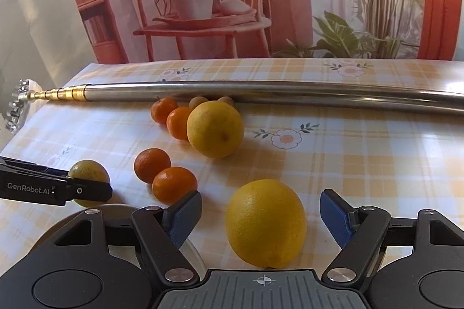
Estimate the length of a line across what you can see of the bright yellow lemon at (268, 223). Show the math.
Actual size ≈ 5.4 cm
Opposite edges: (225, 223), (307, 223)
Size in the image = 307 - 225 = 82 px
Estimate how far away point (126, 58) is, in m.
0.88
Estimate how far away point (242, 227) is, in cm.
16.3
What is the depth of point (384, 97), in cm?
27.9
